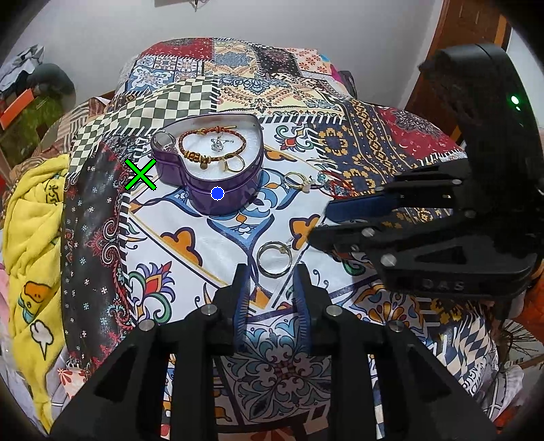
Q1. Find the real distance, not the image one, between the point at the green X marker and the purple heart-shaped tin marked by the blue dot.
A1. approx 0.095 meters

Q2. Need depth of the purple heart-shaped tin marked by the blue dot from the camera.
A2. Maybe 0.134 meters.

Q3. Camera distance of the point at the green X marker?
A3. Roughly 0.163 meters from the viewpoint.

